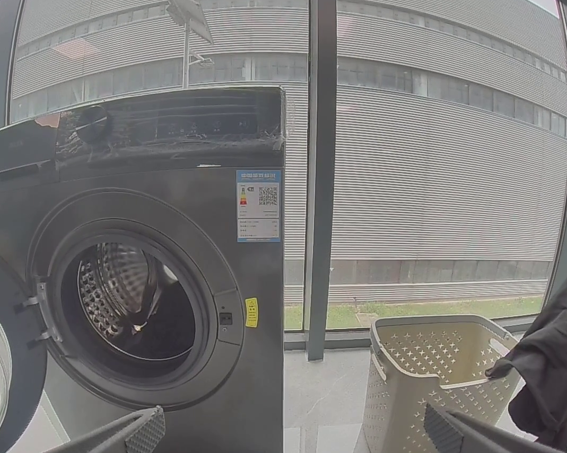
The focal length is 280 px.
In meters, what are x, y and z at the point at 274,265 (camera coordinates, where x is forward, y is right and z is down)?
(0.434, -0.014, 0.061)

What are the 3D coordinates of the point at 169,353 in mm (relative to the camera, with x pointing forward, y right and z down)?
(562, -266, 284)

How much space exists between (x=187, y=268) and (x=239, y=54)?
0.90 meters

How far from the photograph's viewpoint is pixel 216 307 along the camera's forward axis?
1.474 ft

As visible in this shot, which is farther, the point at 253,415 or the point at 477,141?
the point at 477,141

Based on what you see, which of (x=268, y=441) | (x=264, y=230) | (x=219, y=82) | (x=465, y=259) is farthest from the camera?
(x=465, y=259)

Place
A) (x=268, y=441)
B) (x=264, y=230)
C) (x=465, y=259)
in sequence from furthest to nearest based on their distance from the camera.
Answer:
(x=465, y=259) > (x=268, y=441) > (x=264, y=230)

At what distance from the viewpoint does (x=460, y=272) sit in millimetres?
1159

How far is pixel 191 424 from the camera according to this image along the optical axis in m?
0.48

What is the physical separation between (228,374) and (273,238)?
0.28m

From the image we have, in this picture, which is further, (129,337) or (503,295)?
(503,295)

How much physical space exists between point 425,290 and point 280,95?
3.660ft

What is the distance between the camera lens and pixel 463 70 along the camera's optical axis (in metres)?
1.00

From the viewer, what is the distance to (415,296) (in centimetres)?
116.4

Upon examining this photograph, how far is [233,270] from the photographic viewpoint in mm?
433

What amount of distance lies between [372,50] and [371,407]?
1.23m

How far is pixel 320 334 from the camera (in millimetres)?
1022

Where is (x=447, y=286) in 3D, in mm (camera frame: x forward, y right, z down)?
(1168, 785, 267)

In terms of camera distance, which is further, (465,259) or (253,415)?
(465,259)

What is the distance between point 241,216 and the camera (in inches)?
16.50

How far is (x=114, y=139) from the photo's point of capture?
38.5 cm

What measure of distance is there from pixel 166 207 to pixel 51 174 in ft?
0.74

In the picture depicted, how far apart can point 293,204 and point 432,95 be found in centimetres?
73.8
